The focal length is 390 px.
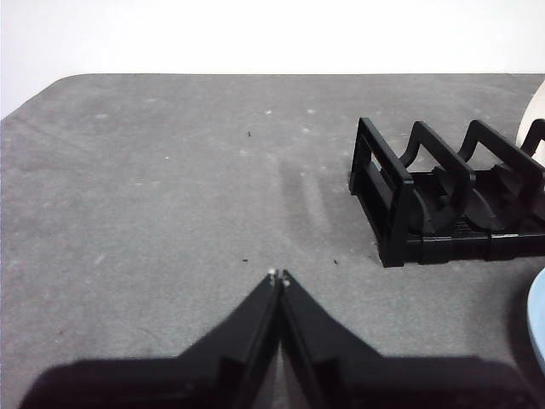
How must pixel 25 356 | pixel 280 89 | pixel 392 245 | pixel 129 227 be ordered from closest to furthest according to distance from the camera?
pixel 25 356
pixel 392 245
pixel 129 227
pixel 280 89

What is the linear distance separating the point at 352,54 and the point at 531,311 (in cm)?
63.7

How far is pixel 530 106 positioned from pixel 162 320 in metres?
0.416

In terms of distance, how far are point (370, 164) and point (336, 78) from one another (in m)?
0.431

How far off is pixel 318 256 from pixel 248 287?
2.60 inches

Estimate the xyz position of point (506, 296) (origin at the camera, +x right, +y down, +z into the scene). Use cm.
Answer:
(16.7, 6.7, 28.6)

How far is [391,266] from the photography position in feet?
1.012

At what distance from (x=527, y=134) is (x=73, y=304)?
1.404ft

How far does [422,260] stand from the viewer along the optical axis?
1.013ft

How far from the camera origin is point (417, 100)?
0.646 metres

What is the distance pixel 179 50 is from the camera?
738 mm

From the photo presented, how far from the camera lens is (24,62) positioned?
72.2 cm

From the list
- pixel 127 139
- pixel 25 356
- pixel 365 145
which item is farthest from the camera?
pixel 127 139

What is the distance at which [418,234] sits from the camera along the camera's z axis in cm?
30.9

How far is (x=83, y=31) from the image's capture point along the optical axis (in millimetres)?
708

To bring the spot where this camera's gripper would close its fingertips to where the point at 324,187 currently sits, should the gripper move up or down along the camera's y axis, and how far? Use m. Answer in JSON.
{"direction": "up", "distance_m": 0.045}

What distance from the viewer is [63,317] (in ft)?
0.851

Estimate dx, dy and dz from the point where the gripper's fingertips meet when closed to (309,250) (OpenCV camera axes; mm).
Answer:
(26, 11, 189)

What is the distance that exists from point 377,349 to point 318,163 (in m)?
0.252

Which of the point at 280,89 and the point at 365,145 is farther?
the point at 280,89

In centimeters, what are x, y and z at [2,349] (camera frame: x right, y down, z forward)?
(-17.0, 8.9, 23.7)

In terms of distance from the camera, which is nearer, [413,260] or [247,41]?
[413,260]

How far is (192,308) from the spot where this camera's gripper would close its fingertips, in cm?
15.4

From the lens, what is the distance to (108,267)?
0.979 ft

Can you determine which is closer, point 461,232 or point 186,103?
point 461,232

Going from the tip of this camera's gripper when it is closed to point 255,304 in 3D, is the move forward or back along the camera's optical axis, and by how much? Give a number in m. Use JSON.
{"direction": "back", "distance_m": 0.030}

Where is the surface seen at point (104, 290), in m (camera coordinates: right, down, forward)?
(-0.126, 0.061, 0.280)
